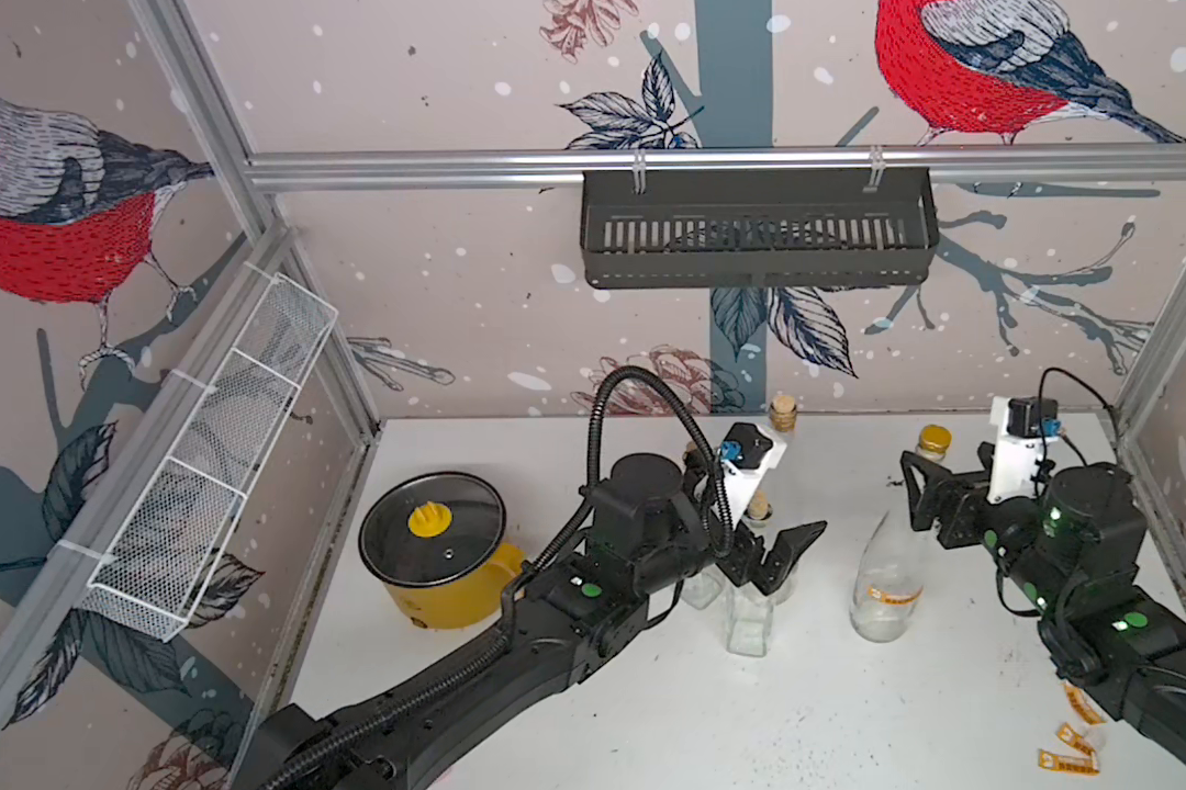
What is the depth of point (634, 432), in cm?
126.0
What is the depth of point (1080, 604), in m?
0.598
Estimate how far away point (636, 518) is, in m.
0.594
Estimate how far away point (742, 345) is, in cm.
118.3
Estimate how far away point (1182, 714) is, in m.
0.523
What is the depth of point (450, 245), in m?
1.053
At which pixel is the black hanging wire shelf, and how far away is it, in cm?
(635, 236), 94.9 cm
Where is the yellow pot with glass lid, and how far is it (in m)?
(437, 548), 0.924 m
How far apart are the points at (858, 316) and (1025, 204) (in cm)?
25.6
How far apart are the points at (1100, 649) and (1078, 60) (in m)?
0.681
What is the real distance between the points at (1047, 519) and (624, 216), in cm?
61.0
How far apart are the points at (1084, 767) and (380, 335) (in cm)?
106.8
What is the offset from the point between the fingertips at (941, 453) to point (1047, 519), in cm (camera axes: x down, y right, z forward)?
5.7, 2.5, -18.3
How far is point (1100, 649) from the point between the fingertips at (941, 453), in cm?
26.3
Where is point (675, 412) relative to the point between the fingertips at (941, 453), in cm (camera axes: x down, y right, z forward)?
-2.8, -25.5, -14.2
